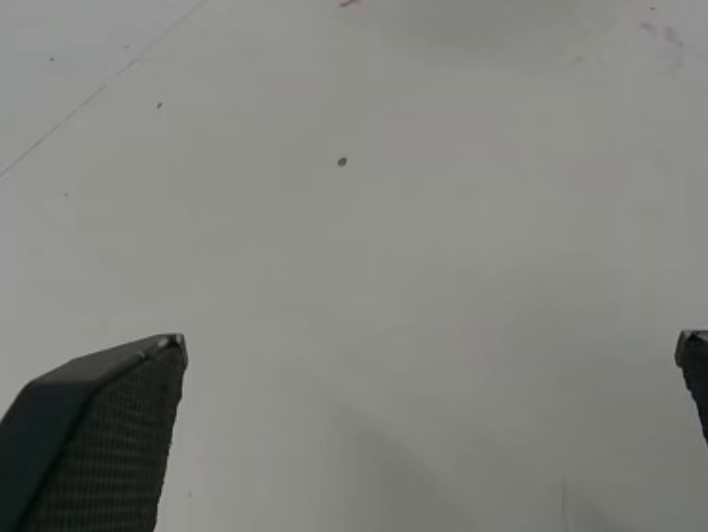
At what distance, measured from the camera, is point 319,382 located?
0.536 ft

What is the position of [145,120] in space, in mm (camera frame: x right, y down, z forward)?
(-72, -50, 259)

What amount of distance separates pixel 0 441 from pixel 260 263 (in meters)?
0.13

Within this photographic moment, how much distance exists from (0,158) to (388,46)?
15.1 cm

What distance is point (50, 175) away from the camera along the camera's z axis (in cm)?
26.0

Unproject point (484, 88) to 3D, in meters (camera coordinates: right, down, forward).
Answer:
(0.036, -0.049, 0.206)

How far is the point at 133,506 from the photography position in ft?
0.27

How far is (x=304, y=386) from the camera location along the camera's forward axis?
164 millimetres

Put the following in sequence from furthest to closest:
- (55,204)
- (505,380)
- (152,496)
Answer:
(55,204), (505,380), (152,496)

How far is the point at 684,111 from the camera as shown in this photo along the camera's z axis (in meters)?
0.18

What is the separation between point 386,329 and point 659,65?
99mm

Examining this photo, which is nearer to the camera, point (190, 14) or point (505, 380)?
point (505, 380)

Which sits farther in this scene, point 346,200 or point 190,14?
point 190,14

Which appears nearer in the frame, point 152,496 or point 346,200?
point 152,496

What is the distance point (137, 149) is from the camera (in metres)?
0.25

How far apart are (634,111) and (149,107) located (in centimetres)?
16.5

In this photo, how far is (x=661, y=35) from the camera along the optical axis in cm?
19.4

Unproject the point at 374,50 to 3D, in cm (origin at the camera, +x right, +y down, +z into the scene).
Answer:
(0.6, -6.7, 23.4)

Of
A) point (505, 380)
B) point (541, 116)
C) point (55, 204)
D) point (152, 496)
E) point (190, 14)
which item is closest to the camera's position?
point (152, 496)

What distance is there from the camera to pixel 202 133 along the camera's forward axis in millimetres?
242

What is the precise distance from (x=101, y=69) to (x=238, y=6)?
0.06m

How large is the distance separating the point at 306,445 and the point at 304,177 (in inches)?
3.30

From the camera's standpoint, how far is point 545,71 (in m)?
0.20
